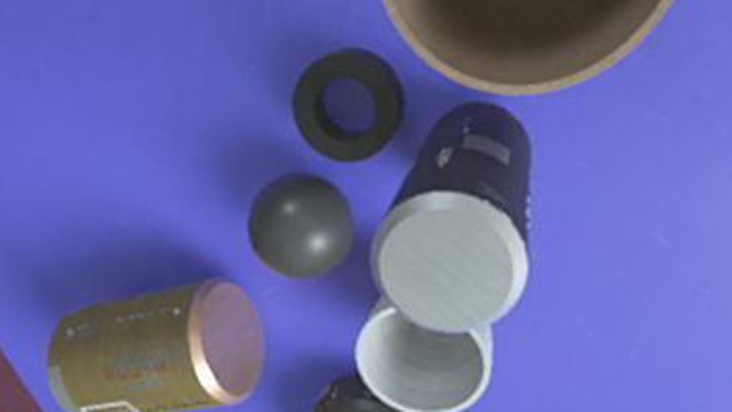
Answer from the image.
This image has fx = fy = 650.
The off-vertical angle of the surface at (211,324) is 0°.
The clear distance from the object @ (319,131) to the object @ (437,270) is 0.6in.
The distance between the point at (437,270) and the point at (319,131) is 5.4in.
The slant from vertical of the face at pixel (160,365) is 74°.
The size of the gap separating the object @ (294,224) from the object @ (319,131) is 0.4in.
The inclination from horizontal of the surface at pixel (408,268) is 0°.
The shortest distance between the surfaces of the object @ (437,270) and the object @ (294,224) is 1.6in.
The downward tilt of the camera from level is 64°.
